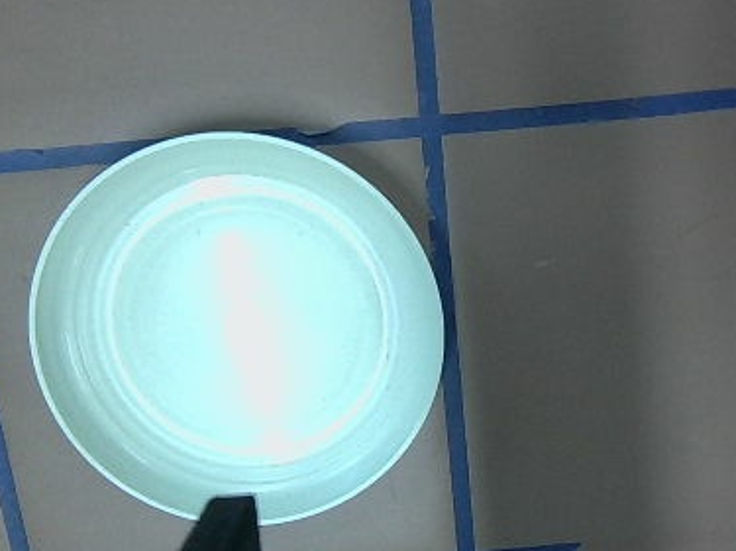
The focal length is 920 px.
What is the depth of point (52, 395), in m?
0.448
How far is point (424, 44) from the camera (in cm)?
43.5
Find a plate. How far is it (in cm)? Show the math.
Position in the image: (236, 314)
Edge pixels: (30, 328), (442, 328)
Span in the image = 442 − 30 = 412 px
True span ≈ 19.8 cm
Depth = focal length × true span / span in the image = 920 × 19.8 / 412 = 44.2 cm
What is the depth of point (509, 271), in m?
0.465
